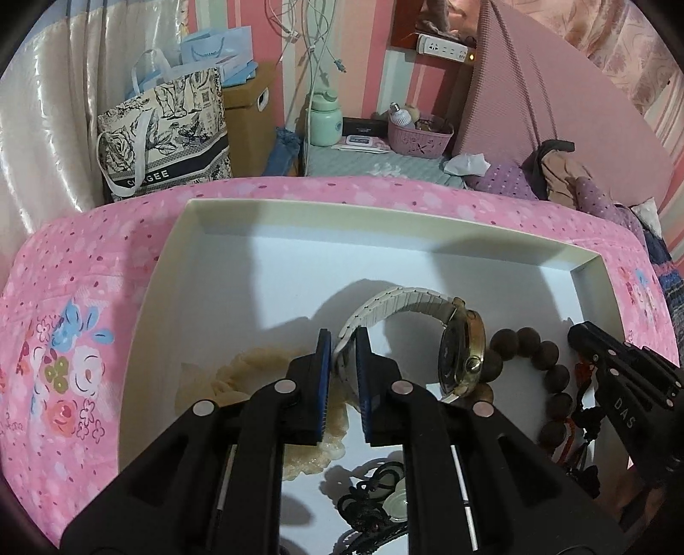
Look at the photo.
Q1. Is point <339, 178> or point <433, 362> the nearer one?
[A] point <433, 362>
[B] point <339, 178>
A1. A

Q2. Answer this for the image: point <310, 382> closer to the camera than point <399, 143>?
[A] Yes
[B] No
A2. A

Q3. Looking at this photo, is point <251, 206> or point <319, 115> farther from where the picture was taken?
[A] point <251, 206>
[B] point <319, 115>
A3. B

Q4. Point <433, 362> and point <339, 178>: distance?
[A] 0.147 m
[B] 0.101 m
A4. A

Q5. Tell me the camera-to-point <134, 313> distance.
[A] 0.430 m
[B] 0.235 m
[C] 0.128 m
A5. C

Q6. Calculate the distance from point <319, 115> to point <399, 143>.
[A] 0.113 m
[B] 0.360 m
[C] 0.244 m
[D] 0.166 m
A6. C

